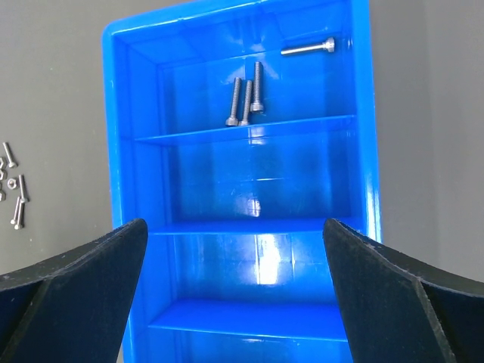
### If the camera panned left, would the nut located at x=12, y=184's distance from the centre of the view grow?
no

### Consider two statements: the silvery screw located at x=237, y=82 is to the right of the nut located at x=12, y=184, and the silvery screw located at x=237, y=82 is to the left of the nut located at x=12, y=184. Which statement holds, the second claim or the first claim?
the first claim

